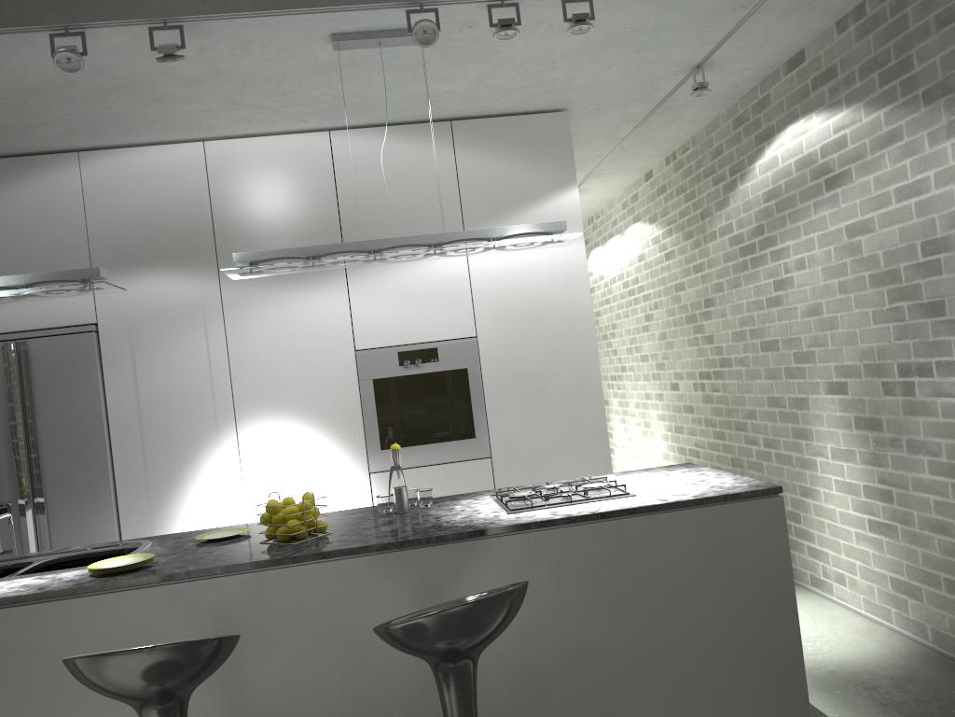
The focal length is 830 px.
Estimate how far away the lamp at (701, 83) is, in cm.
443.4
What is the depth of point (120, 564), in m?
2.875
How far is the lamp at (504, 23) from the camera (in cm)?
334.3
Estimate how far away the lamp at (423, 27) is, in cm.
328.6
